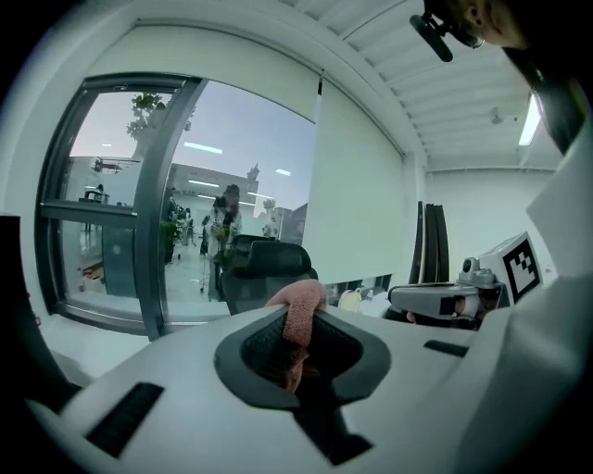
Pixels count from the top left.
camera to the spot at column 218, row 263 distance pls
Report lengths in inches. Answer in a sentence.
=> The z-distance from the camera to the spot at column 218, row 263 is 29.9 inches.
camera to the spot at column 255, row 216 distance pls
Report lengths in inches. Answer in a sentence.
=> The z-distance from the camera to the spot at column 255, row 216 is 32.2 inches.
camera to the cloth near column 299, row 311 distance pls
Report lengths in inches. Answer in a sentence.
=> The z-distance from the camera to the cloth near column 299, row 311 is 3.4 inches.
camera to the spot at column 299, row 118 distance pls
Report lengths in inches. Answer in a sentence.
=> The z-distance from the camera to the spot at column 299, row 118 is 31.9 inches.
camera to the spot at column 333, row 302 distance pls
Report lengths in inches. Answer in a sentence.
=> The z-distance from the camera to the spot at column 333, row 302 is 53.4 inches.
